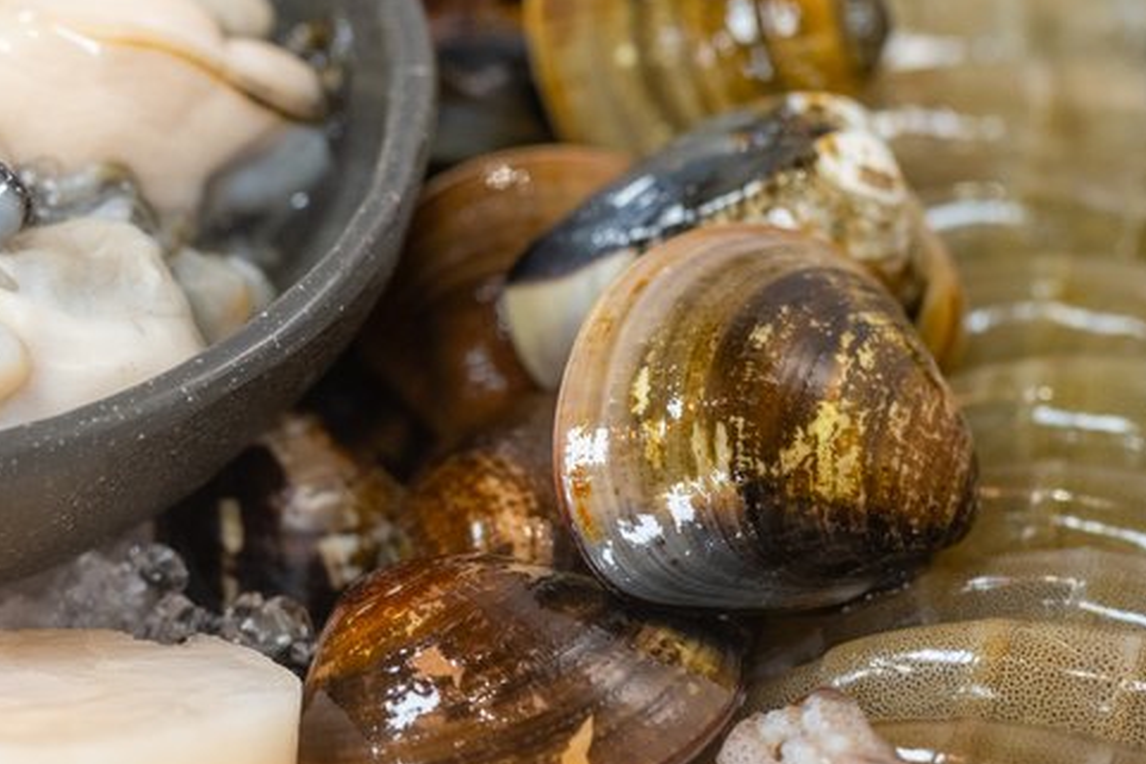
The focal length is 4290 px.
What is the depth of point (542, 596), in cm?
35.0
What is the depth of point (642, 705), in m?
0.348
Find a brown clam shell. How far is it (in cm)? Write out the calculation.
Location: (739, 186)
Edge pixels: (513, 265), (911, 182)
Apparent size = √((911 − 513)² + (265 − 182)²) = 407 px
Real size ≈ 3.5 cm
Distance from the camera = focal length × real size ÷ apparent size = 4290 × 3.5 ÷ 407 = 36.9 cm
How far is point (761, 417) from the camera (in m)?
0.342
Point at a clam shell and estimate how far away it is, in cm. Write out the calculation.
Location: (499, 700)
Edge pixels: (296, 736), (742, 658)
Apparent size = √((742 − 296)² + (736 − 658)²) = 453 px
Real size ≈ 3.6 cm
Distance from the camera = focal length × real size ÷ apparent size = 4290 × 3.6 ÷ 453 = 34.1 cm
